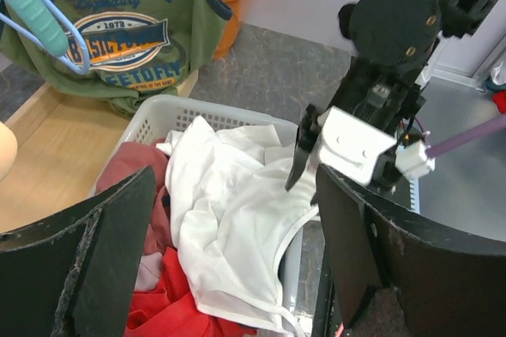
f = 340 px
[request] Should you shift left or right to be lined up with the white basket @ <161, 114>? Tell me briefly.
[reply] To line up with the white basket @ <161, 114>, the gripper must shift left.
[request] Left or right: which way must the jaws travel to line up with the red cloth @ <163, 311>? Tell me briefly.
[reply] To center on the red cloth @ <163, 311>, the arm must translate left.
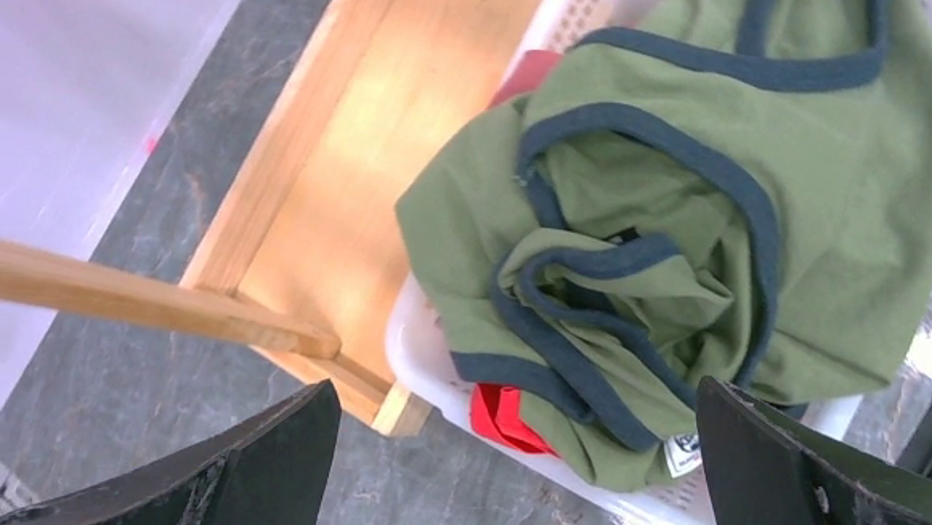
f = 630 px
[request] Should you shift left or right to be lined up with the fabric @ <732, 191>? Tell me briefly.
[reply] To line up with the fabric @ <732, 191>, the gripper must shift right.
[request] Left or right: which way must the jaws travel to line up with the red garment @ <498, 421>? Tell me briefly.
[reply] To center on the red garment @ <498, 421>, the arm must translate left.
